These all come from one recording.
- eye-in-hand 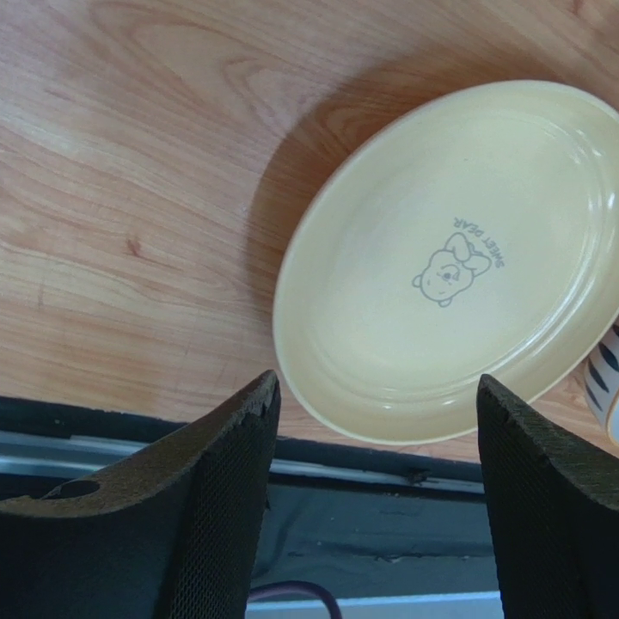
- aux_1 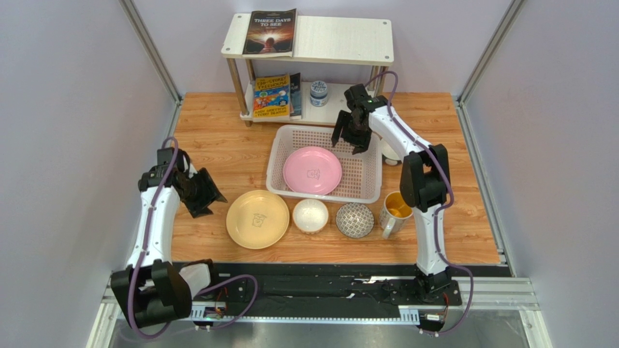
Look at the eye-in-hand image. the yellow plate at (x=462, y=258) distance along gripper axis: 123 millimeters
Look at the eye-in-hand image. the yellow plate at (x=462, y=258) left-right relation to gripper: Right
